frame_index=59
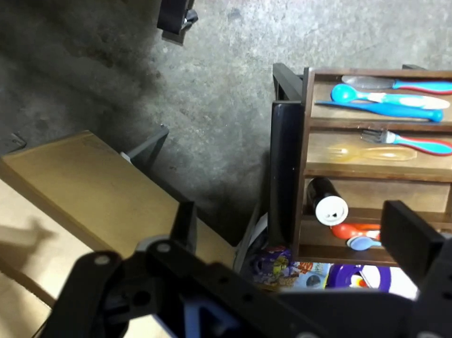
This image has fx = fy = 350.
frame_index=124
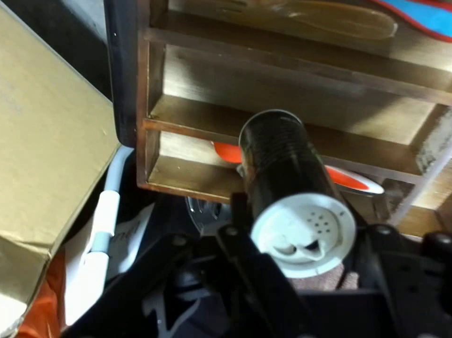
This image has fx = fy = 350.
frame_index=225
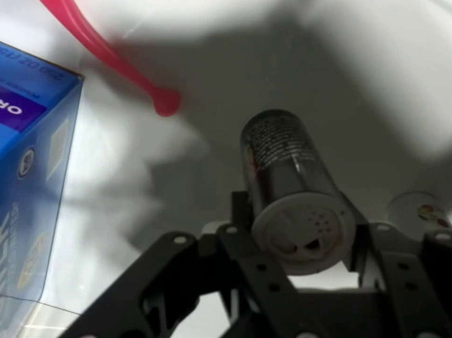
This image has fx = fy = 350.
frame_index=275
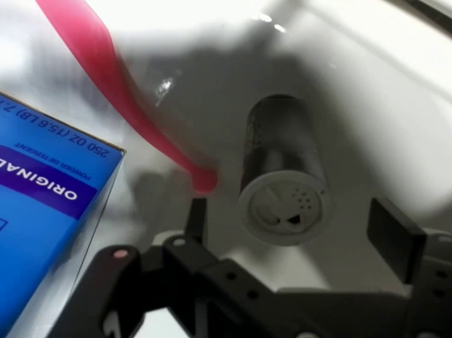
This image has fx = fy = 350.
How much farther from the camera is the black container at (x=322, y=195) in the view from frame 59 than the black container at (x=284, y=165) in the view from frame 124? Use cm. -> 31.3 centimeters
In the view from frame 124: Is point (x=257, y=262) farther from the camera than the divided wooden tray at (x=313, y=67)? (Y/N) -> N
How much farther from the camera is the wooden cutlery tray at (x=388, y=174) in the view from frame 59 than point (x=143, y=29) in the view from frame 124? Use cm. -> 26.5 centimeters
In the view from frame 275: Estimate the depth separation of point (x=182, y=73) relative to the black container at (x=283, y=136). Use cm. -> approx. 4.8 centimeters
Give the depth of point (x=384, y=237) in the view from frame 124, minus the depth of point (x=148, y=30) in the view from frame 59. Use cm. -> -106.4 centimeters
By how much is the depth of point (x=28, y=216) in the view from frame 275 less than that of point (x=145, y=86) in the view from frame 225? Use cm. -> 6.9 centimeters
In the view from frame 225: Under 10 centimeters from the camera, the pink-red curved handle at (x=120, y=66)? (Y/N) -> N
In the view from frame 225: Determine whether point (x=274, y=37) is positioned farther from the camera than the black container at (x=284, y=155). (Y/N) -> Y
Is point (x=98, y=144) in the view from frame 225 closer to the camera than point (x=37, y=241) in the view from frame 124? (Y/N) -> Y
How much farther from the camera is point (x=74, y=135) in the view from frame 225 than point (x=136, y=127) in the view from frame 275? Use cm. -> 4.3 centimeters
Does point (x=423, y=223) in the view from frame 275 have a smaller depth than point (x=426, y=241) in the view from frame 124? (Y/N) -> N
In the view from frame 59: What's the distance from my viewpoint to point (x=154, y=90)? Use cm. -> approx. 124.0 centimeters
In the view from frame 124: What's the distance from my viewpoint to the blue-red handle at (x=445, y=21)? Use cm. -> approx. 24.7 centimeters
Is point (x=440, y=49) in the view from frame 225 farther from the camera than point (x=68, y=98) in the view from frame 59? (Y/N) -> N
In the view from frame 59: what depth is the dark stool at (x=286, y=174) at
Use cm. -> approx. 55.1 centimeters
